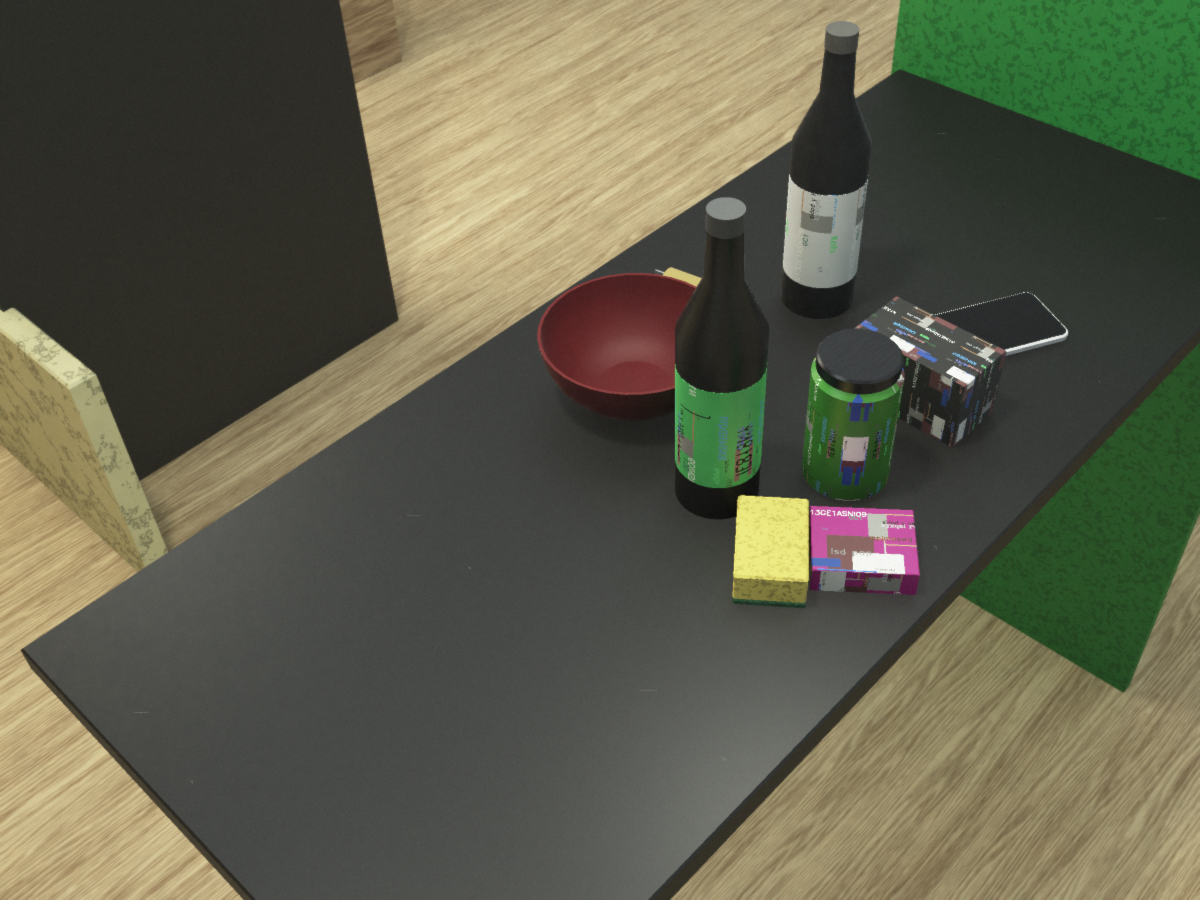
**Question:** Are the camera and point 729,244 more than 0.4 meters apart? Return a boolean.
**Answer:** true

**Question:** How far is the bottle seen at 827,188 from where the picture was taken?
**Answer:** 1.25 meters

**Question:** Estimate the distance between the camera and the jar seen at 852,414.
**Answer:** 1.09 meters

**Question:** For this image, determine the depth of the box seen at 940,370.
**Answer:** 1.18 meters

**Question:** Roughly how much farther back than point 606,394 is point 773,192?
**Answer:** 0.35 meters

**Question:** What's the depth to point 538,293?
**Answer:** 2.86 meters

